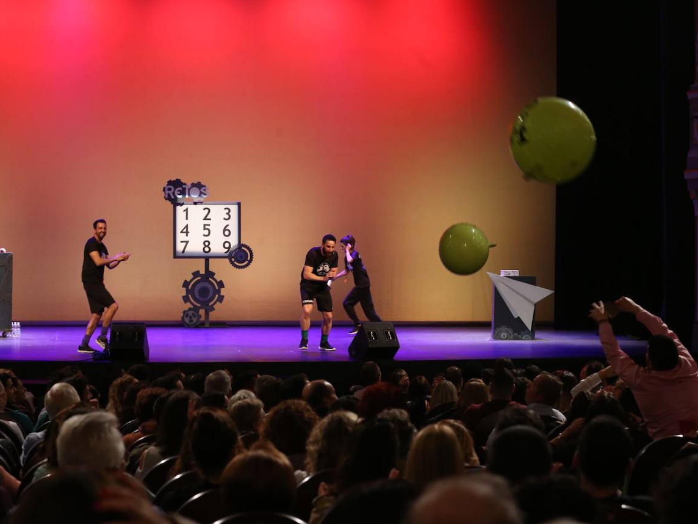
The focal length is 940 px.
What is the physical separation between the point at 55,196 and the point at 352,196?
14.0 ft

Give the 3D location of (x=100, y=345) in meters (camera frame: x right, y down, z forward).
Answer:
(-2.71, 0.92, 10.26)

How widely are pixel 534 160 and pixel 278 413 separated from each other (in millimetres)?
1962

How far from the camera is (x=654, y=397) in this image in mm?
4765

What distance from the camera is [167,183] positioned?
12.7 meters

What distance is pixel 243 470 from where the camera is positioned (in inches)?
98.7

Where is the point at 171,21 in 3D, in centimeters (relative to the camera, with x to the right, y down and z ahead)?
(-256, -347, 1358)

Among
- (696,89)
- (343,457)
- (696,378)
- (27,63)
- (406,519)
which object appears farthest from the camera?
(27,63)

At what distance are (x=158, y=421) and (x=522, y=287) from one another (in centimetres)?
801

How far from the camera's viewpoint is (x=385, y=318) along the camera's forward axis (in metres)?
13.9

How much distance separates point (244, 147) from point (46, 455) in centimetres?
1025

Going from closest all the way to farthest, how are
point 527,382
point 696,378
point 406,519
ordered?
point 406,519
point 696,378
point 527,382

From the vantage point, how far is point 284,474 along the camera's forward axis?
251 cm

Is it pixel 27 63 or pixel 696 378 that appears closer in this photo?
pixel 696 378

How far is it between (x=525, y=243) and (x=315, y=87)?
3.88m

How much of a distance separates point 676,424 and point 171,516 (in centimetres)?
383

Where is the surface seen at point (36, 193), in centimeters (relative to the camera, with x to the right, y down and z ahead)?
(-449, -98, 1344)

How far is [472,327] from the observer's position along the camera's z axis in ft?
45.4

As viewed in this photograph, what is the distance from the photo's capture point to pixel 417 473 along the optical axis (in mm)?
2903

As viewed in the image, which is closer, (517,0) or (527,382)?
(527,382)

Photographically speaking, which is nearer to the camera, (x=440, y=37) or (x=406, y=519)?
(x=406, y=519)

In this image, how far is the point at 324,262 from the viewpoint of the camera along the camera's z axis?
10.2m

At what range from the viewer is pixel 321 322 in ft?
45.2
